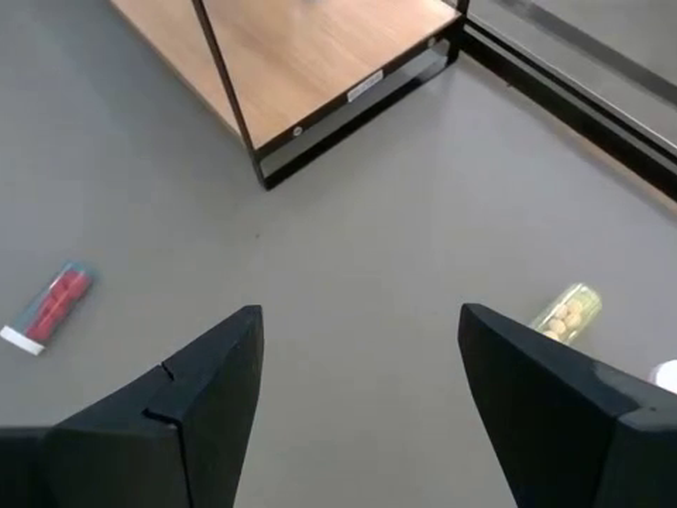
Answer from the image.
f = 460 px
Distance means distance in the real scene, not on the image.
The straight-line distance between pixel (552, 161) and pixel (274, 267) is 21.7 centimeters.
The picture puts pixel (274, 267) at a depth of 31.5 centimeters.
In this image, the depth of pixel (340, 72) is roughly 33.1 centimeters.
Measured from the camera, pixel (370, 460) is 25.7 centimeters away.
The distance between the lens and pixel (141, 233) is 33.4 centimeters.
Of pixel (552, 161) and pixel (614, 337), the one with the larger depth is pixel (552, 161).
